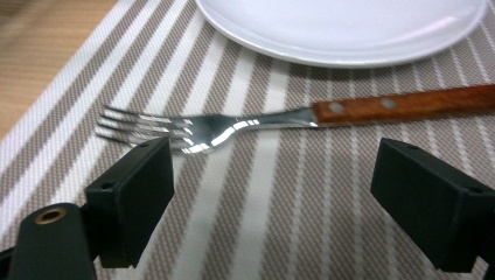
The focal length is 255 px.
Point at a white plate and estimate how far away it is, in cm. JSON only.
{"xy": [343, 28], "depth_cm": 17.1}
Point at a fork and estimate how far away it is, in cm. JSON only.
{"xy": [292, 120], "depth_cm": 13.1}
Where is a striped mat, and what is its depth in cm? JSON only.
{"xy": [245, 233], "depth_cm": 10.7}
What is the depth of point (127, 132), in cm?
13.9
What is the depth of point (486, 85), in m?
0.131
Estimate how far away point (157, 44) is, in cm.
17.9
